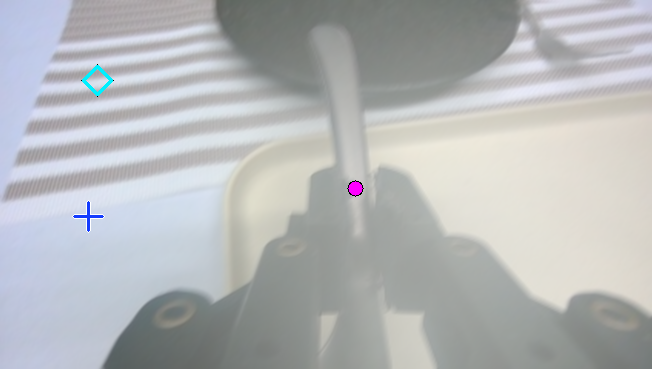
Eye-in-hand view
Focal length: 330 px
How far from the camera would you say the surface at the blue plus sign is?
Roughly 16.0 centimetres.
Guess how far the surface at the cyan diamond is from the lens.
Roughly 21.5 centimetres.
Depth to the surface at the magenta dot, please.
Roughly 9.7 centimetres.
